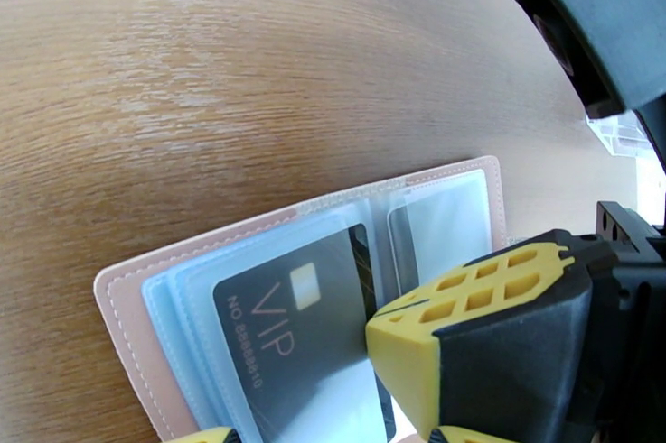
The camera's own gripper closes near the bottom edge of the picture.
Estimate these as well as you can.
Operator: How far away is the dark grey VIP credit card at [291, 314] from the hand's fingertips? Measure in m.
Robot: About 0.038 m.
